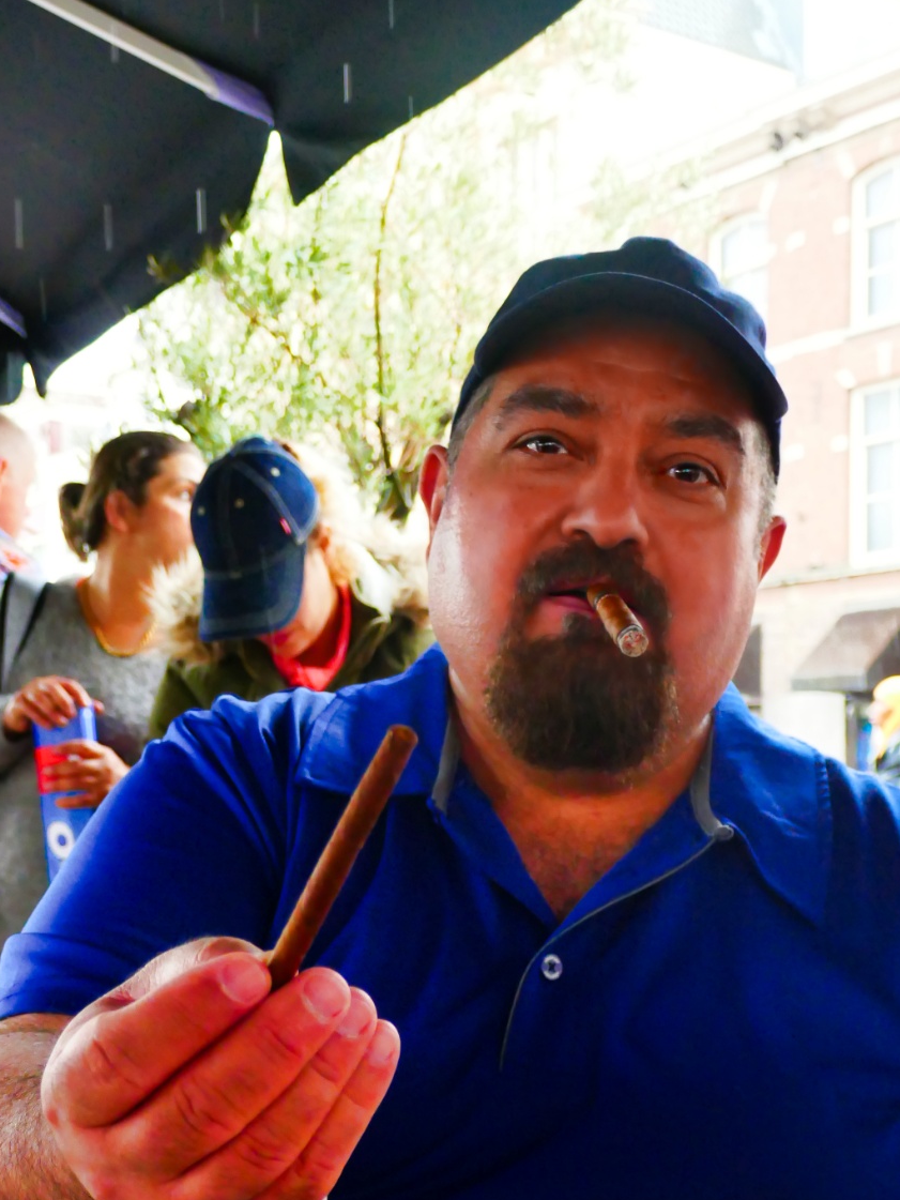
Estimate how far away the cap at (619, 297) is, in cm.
87.0
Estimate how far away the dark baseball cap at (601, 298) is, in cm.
87.0
